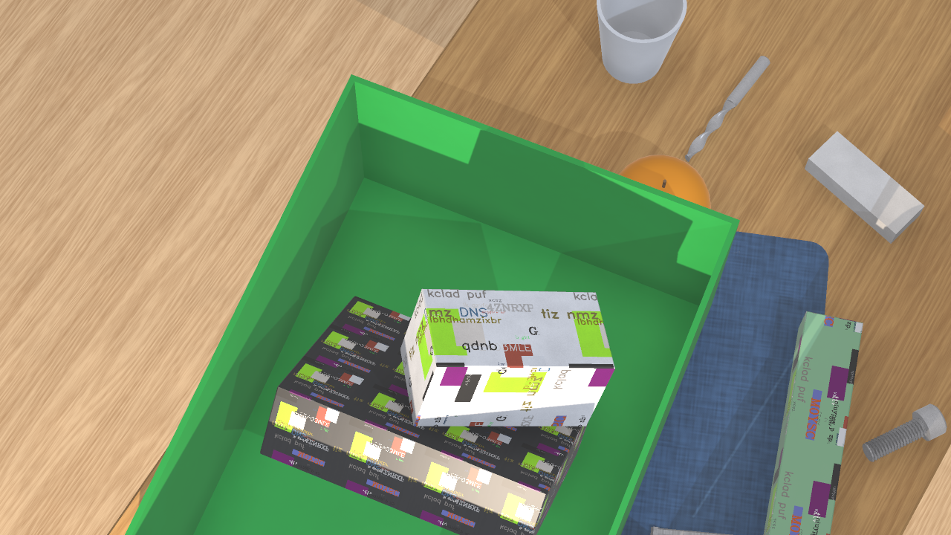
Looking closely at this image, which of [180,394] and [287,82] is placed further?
[287,82]

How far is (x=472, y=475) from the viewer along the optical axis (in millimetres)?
1341

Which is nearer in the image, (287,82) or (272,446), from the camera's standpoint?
(272,446)

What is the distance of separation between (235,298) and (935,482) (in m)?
0.88

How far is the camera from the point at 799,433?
1.47m

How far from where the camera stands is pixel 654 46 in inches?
60.84

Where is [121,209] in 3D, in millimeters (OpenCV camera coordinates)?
(-447, -74, 2483)

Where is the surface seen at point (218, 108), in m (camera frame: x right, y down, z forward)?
(-0.332, -0.205, 2.537)

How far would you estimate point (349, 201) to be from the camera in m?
1.56

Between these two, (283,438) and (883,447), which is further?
(883,447)

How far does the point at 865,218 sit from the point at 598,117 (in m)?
0.23

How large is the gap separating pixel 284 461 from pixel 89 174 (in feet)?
3.95

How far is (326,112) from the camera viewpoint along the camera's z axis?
8.323 ft

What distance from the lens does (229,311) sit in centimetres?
243.2

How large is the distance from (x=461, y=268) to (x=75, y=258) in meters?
1.03

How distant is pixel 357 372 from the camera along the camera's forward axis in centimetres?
140.2

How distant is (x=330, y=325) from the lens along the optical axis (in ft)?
4.76
